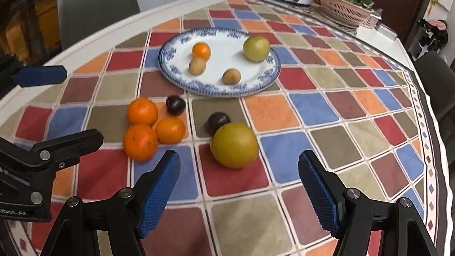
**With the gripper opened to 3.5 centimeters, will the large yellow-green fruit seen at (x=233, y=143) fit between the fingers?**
No.

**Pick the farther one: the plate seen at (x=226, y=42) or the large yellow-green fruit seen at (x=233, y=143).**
The plate.

